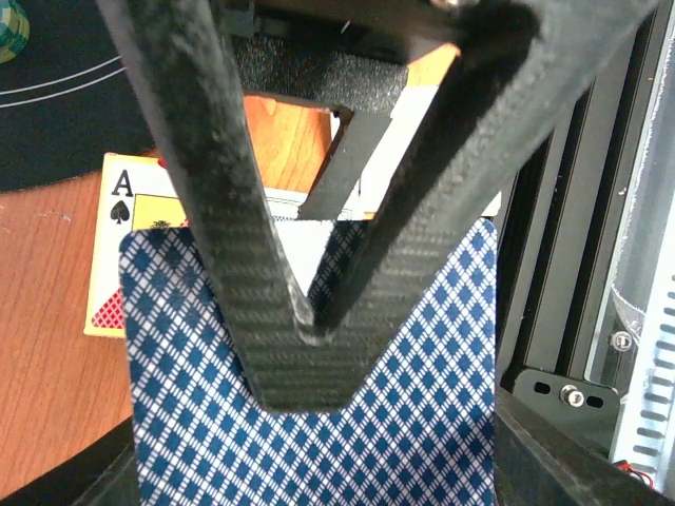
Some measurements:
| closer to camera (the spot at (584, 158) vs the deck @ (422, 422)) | the deck @ (422, 422) |
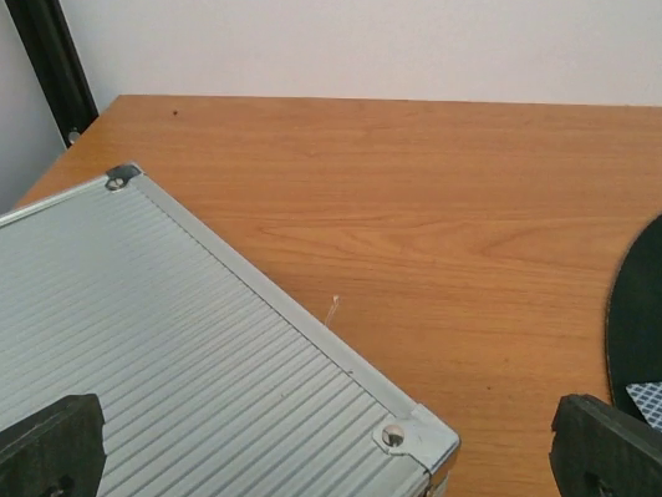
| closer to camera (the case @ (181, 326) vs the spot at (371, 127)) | the case @ (181, 326) |
